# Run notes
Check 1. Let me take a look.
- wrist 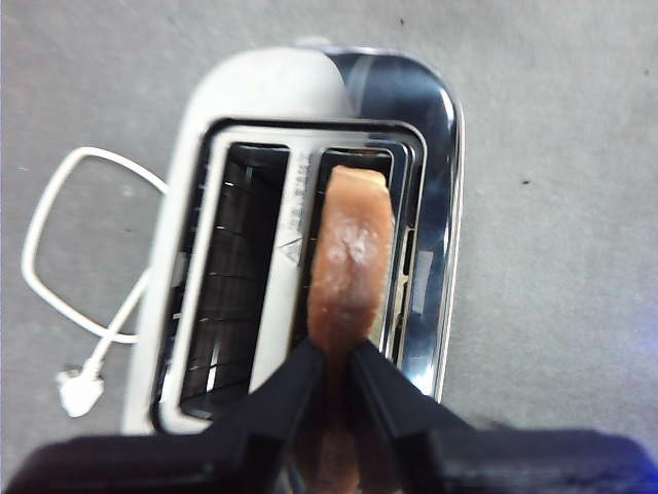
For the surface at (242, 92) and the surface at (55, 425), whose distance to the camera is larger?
surface at (55, 425)
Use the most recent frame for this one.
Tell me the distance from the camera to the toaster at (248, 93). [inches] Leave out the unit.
9.9
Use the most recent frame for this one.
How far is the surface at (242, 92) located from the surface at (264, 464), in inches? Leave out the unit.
8.9
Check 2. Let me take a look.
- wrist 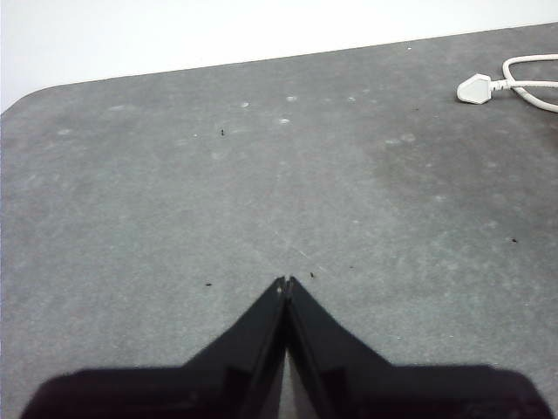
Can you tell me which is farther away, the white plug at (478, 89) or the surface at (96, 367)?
white plug at (478, 89)
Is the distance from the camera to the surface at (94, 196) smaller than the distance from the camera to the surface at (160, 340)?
no
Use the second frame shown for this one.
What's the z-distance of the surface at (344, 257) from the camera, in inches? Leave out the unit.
11.4
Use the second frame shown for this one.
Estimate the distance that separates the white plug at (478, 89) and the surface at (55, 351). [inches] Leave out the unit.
19.3
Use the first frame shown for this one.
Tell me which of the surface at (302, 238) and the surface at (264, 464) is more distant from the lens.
surface at (302, 238)
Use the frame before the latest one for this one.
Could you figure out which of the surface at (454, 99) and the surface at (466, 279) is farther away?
surface at (466, 279)
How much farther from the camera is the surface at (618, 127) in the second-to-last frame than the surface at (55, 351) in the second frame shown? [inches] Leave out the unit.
4.8
